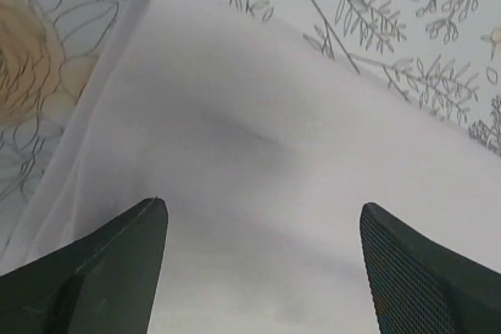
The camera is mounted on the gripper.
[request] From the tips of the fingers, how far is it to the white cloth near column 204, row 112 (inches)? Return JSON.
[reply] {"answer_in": 1.5}
